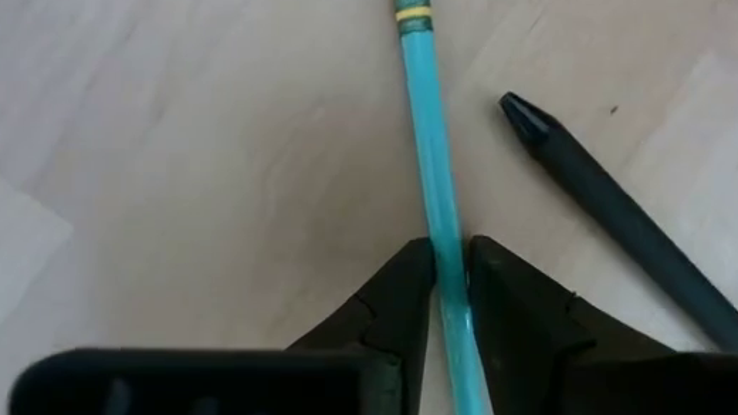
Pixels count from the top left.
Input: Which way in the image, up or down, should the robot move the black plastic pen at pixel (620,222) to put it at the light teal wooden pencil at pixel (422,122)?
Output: Up
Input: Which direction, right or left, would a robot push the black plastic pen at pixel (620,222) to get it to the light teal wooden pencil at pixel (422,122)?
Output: Left
